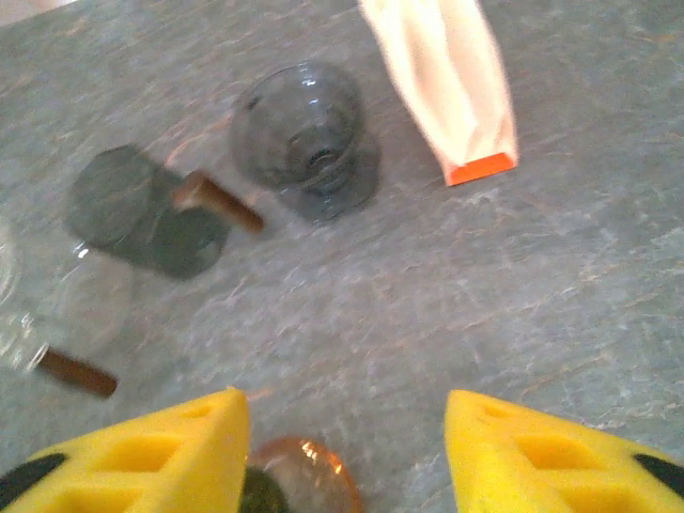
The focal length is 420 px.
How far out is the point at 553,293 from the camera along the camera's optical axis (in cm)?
29.2

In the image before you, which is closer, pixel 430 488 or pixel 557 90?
pixel 430 488

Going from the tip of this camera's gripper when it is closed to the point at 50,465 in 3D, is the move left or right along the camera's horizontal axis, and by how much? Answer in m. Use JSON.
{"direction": "left", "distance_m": 0.044}

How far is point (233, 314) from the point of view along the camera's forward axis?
361 mm

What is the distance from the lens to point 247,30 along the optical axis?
45.2 cm

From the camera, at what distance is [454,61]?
0.260 meters

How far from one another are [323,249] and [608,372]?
0.223 metres

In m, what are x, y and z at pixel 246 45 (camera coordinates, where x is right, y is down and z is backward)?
(-0.107, -0.223, -0.446)

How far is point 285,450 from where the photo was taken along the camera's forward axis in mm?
315

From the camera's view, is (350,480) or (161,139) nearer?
(350,480)

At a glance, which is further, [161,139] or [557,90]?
[161,139]

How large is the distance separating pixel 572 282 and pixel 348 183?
0.608 feet

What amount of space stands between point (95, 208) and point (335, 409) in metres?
0.235

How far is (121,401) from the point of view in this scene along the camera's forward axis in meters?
0.370

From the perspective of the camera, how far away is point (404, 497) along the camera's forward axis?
0.284m

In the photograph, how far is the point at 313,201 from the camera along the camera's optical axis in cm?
35.8

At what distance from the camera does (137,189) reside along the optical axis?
305mm

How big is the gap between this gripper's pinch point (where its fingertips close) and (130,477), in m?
0.047

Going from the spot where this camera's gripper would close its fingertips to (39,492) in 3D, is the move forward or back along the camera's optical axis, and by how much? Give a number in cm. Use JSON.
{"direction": "back", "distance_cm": 3.9}

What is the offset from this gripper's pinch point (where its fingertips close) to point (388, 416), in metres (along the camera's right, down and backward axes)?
(0.030, 0.083, -0.208)

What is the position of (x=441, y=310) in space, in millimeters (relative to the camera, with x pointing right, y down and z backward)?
(71, 43, -311)

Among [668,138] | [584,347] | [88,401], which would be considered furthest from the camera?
[88,401]

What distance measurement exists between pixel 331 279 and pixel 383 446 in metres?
0.131

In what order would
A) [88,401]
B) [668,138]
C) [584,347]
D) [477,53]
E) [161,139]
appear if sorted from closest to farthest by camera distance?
[477,53]
[584,347]
[668,138]
[88,401]
[161,139]

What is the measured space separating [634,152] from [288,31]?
0.341 m

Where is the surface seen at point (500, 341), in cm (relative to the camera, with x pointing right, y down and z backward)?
(10.9, 6.2, -29.3)

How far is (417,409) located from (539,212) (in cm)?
17.0
